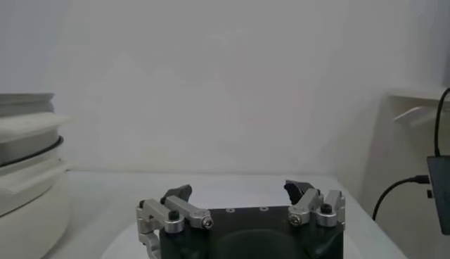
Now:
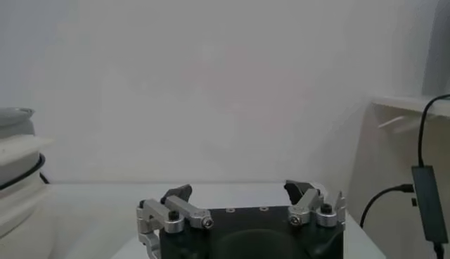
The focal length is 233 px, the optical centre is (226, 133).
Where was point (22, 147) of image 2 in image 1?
[43, 121]
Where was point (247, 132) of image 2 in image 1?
[257, 123]
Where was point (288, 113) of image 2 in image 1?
[300, 104]
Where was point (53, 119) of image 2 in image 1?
[73, 107]
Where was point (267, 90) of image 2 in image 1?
[279, 80]
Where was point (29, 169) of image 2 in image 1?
[50, 146]
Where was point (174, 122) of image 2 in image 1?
[186, 112]
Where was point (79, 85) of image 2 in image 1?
[96, 74]
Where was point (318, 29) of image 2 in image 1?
[331, 19]
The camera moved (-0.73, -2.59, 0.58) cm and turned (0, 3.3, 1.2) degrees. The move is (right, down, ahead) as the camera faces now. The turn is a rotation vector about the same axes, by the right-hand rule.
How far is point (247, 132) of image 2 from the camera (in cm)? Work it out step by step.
Same point in image 1: (257, 123)
Lens distortion: small
Corrected for the turn = (257, 123) rotated by (0, -3.3, -1.2) degrees = (243, 123)
Parallax in y = 123 - 132 = -9 px, too small to triangulate
Depth by eye: about 58.8 cm
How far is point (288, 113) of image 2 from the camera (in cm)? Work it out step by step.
Same point in image 1: (300, 104)
Lens distortion: small
Corrected for the turn = (300, 104) rotated by (0, -3.3, -1.2) degrees = (285, 103)
Parallax in y = 103 - 113 = -10 px
Pixels from centre = 103 - 133 = -30 px
Depth = (focal length * move down - pixels from centre * move ahead) / parallax = (233 * (-2.59) - (-30) * 0.58) / (-10) = (-603.47 - (-17.4)) / (-10) = -586.07 / (-10) = 58.6 cm
